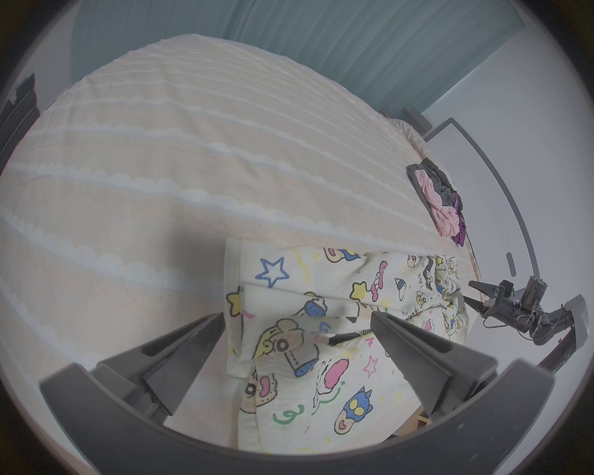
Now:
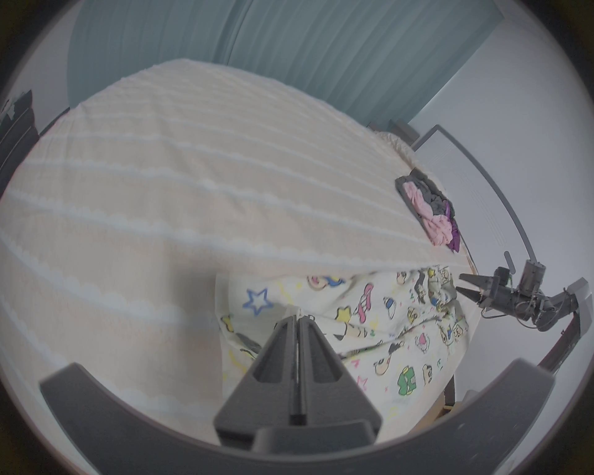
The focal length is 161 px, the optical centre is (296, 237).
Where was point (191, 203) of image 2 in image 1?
[201, 164]
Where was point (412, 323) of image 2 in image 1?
[421, 306]
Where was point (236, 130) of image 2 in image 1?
[249, 99]
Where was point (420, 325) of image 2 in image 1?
[428, 311]
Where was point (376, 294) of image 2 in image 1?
[388, 274]
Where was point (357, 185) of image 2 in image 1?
[370, 165]
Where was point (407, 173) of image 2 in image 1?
[418, 161]
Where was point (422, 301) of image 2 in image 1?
[430, 288]
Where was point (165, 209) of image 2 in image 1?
[173, 168]
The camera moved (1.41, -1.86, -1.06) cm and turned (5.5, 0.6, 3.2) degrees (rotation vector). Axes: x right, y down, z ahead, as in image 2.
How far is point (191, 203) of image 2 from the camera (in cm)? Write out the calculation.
In image 1: (201, 164)
Lens distortion: too large to triangulate
Depth ≈ 16.2 cm
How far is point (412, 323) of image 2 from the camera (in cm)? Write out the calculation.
In image 1: (421, 306)
Lens distortion: too large to triangulate
Depth ≈ 19.8 cm
